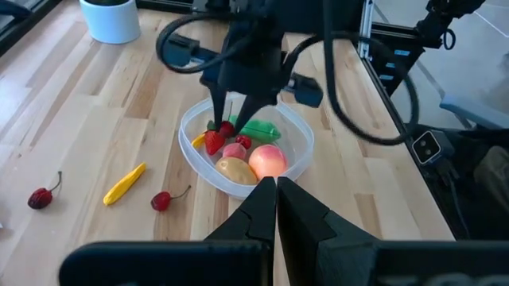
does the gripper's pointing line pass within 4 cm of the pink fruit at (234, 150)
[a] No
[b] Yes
[a]

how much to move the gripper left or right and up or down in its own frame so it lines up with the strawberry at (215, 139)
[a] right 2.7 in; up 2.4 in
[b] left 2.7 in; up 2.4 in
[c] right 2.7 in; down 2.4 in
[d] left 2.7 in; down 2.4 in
[d]

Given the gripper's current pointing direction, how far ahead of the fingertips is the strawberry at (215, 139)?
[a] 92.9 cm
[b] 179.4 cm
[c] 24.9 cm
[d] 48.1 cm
[c]

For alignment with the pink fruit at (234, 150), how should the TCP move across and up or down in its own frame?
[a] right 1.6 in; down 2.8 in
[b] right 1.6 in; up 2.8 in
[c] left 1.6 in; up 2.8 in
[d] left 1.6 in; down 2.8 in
[d]

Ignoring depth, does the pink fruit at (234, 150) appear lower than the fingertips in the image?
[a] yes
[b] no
[b]

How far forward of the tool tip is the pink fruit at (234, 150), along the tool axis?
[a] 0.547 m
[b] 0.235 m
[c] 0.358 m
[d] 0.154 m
[b]

